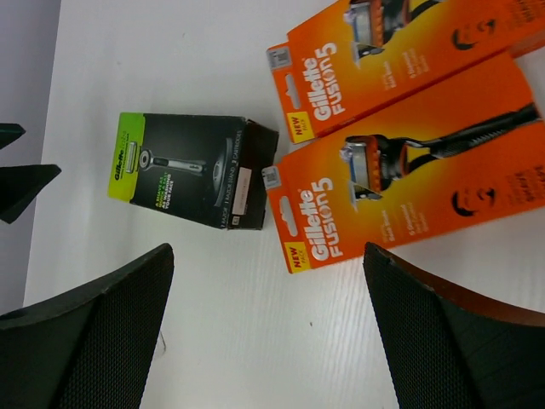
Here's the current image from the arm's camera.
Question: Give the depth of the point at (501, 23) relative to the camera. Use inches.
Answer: It's about 8.3 inches away.

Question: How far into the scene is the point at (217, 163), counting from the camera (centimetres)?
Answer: The depth is 28.8 centimetres.

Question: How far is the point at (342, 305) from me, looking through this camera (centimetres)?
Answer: Depth: 27.9 centimetres.

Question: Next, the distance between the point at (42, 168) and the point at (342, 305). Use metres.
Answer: 0.359 metres or so.

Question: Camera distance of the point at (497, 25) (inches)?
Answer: 8.3 inches, roughly.

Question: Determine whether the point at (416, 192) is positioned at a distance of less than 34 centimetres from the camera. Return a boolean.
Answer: true

